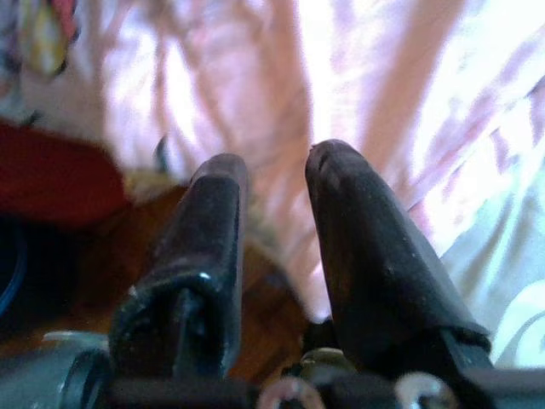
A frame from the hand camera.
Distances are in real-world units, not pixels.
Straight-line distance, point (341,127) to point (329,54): 4 cm.
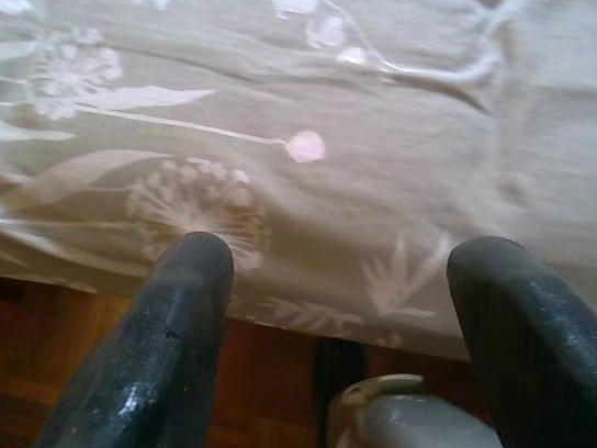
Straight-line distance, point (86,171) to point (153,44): 8 cm.
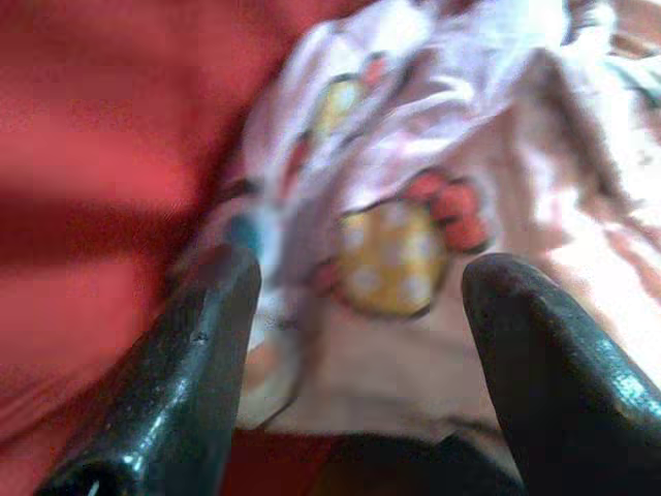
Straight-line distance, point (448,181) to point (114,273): 14 cm.
